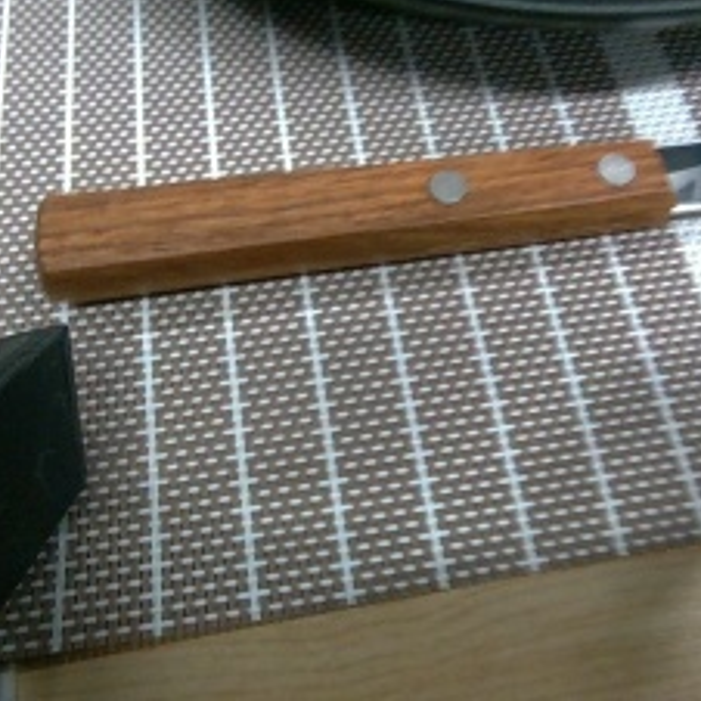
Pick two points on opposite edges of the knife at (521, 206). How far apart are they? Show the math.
Real span ≈ 1.5 cm
Opposite edges: (516, 149), (525, 242)
Apparent span = √((525 − 516)² + (242 − 149)²) = 93 px
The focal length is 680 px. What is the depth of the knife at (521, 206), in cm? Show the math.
Distance = focal length × real span ÷ apparent span = 680 × 1.5 ÷ 93 = 11.0 cm
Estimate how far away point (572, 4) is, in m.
0.100
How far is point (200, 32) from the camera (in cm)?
12.9
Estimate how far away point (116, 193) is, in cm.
10.1
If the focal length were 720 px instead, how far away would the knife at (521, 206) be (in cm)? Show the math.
Distance = focal length × real span ÷ apparent span = 720 × 1.5 ÷ 93 = 11.6 cm
